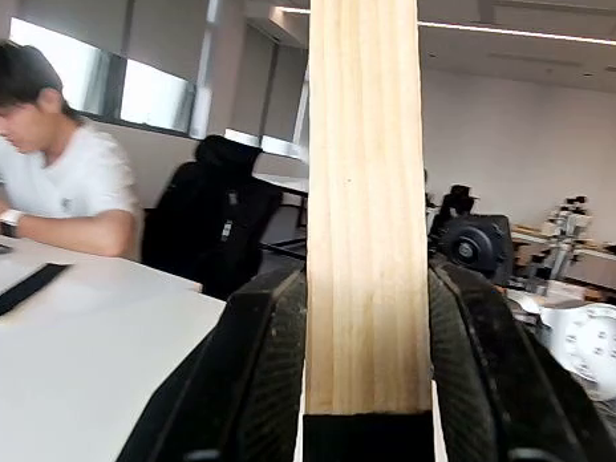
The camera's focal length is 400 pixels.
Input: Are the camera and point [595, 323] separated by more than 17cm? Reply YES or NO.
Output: YES
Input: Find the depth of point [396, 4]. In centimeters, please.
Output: Estimated at 10.6cm.
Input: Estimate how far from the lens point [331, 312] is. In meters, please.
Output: Approximately 0.093m.
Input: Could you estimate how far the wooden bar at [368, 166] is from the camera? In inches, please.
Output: The camera is 3.9in from the wooden bar at [368, 166].
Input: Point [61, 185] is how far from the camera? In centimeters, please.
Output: I'd estimate 104.5cm.
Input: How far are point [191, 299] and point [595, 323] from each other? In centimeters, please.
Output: That's roughly 68.7cm.
